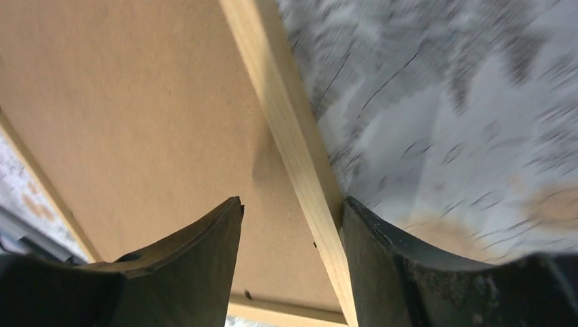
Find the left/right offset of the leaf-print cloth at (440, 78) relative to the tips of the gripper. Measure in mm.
55 millimetres right
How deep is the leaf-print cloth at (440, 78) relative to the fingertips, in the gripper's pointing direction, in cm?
1.2 centimetres
